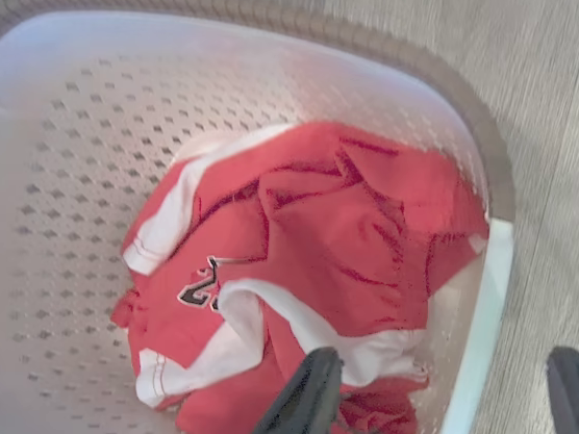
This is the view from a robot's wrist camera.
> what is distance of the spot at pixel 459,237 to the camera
0.282 meters
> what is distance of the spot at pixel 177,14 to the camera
0.244 meters
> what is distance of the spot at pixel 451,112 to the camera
0.192 meters
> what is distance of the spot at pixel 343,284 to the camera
0.275 meters
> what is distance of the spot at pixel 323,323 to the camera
0.260 meters
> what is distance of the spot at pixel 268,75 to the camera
0.280 meters
